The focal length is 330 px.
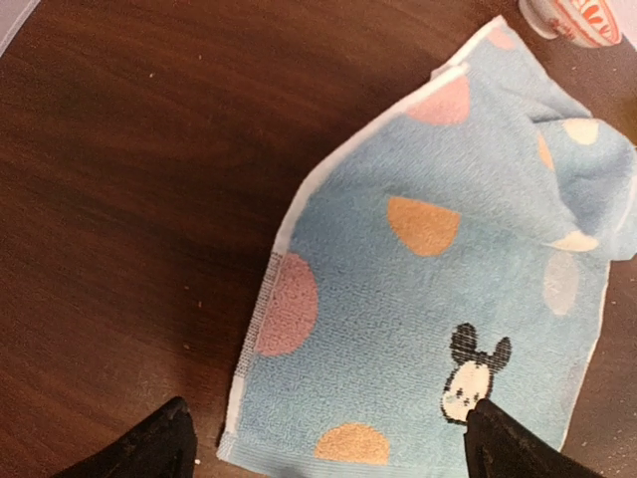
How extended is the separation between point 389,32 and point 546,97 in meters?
0.139

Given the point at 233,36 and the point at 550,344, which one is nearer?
the point at 233,36

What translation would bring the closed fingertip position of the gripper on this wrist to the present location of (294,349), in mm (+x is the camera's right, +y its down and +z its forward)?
(-16, -8, 53)

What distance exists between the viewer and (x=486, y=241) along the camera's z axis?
176 mm

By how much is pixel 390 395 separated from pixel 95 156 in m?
0.186

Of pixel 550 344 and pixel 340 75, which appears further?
pixel 550 344

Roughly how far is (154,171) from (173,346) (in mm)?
79

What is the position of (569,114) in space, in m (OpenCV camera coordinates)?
(0.196, -0.109, 0.207)

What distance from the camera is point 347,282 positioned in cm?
15.4

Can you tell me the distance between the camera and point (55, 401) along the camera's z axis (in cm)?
11.5

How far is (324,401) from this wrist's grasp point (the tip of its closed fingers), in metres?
0.059

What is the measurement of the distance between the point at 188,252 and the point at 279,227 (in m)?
0.042

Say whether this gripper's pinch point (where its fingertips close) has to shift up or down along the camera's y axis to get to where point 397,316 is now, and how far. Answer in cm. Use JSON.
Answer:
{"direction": "up", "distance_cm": 2.0}

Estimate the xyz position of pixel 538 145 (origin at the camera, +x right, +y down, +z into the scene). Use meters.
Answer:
(0.121, -0.059, 0.159)

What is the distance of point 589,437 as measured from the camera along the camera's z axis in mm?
209

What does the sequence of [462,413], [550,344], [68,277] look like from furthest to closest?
[550,344] → [462,413] → [68,277]

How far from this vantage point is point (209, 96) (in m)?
0.144

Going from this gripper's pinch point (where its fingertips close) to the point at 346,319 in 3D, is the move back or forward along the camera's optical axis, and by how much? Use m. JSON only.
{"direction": "forward", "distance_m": 0.060}

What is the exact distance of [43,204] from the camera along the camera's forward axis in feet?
0.394

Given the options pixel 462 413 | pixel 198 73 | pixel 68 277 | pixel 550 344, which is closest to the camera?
pixel 68 277

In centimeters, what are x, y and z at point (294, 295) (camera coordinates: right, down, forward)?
(-1.5, 2.0, 14.8)

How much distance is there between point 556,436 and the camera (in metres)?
0.192

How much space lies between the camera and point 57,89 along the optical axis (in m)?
0.122

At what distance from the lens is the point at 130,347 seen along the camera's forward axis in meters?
0.129

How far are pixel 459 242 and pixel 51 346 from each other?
21.4 cm

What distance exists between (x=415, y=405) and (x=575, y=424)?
0.179 metres
